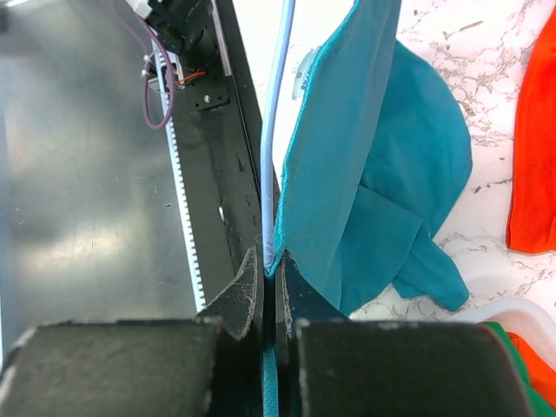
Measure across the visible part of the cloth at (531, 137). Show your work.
Real size: about 28.1 cm
Edge pixels: (531, 56), (531, 253)
Apparent size = 253 - 56 = 197 px
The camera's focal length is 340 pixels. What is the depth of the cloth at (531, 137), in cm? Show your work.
Depth = focal length * real size / apparent size = 340 * 28.1 / 197 = 48.5 cm
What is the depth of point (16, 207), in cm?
59.5
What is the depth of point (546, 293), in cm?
43.5
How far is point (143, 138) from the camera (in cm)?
57.7
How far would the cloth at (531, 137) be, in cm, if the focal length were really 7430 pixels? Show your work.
Depth = focal length * real size / apparent size = 7430 * 28.1 / 197 = 1059.8 cm
